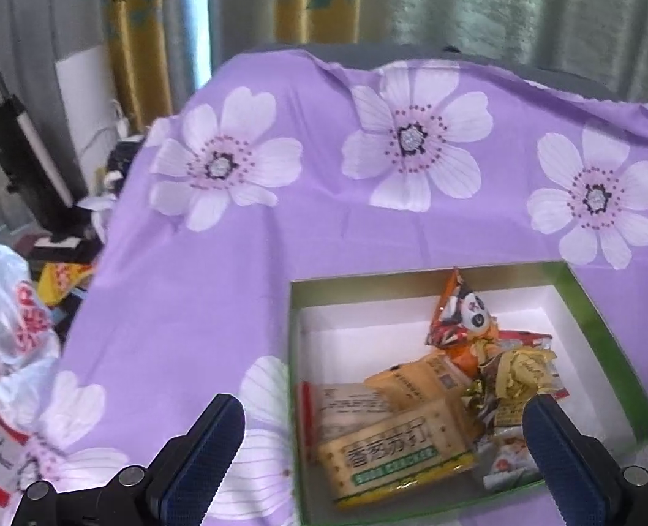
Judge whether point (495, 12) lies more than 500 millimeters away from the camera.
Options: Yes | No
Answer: Yes
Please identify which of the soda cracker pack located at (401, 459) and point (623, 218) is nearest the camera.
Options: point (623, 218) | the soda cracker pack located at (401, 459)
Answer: the soda cracker pack located at (401, 459)
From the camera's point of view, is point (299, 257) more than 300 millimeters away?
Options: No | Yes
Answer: Yes
